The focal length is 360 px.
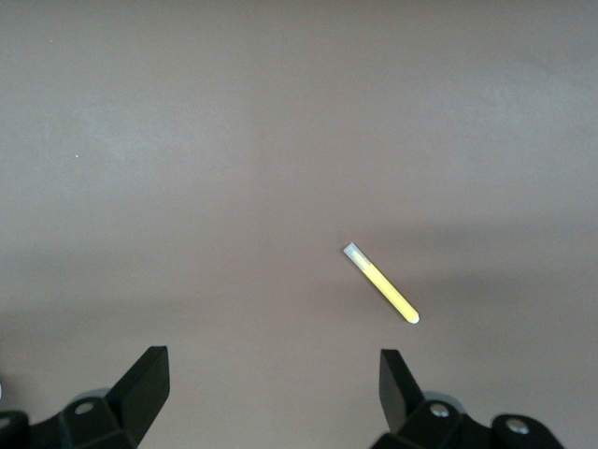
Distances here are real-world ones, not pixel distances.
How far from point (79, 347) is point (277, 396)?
0.27 meters

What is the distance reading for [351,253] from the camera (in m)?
0.45

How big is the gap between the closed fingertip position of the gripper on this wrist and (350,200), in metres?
0.30

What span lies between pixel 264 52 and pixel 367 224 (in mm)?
238

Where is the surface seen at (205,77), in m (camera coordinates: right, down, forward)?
(-0.114, -0.176, 0.425)

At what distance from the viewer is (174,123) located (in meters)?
0.43

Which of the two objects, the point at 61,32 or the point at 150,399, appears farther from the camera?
the point at 61,32

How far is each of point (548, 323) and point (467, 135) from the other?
26.9cm

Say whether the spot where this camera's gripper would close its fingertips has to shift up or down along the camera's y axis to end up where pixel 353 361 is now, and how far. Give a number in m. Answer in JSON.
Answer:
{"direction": "down", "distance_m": 0.119}

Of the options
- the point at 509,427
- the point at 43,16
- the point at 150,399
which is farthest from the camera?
the point at 43,16

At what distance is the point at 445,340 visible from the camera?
0.47 meters

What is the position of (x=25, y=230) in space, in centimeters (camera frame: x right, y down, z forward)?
(-34.6, 0.6, 44.9)

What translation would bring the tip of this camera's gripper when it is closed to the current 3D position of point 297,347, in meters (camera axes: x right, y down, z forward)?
(0.006, 0.099, 0.309)

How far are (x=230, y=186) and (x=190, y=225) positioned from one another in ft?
0.23

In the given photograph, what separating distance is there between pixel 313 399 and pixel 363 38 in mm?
459

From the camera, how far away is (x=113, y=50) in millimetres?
420

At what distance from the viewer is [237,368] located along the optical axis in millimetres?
476

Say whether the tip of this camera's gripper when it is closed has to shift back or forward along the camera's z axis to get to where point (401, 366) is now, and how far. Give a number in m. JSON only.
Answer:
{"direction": "back", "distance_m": 0.033}

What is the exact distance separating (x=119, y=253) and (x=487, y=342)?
1.608 feet

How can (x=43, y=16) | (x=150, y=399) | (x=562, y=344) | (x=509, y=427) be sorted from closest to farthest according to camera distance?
1. (x=509, y=427)
2. (x=150, y=399)
3. (x=43, y=16)
4. (x=562, y=344)

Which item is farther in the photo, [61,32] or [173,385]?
[173,385]

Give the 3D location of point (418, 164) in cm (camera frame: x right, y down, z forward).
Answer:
(14.2, -7.5, 44.0)

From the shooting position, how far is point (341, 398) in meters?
0.48

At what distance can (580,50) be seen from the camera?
1.385 feet

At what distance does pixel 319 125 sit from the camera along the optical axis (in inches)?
17.06

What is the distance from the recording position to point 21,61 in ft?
1.38
